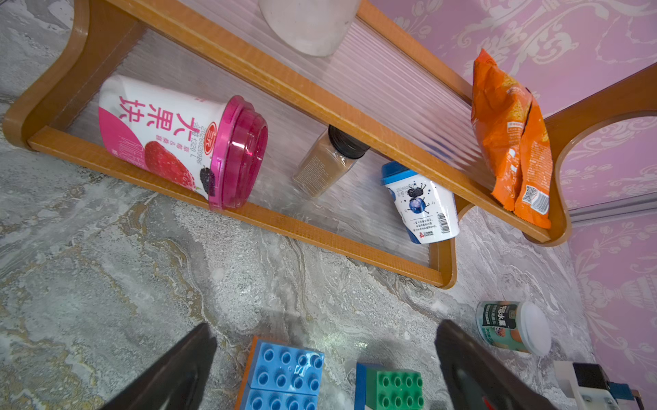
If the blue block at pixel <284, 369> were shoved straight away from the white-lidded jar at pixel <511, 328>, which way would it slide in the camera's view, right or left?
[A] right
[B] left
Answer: B
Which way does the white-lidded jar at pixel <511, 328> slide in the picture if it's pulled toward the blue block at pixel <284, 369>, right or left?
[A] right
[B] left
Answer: B
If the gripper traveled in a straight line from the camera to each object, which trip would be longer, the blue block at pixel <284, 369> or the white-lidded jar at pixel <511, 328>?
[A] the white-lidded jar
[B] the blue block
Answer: A
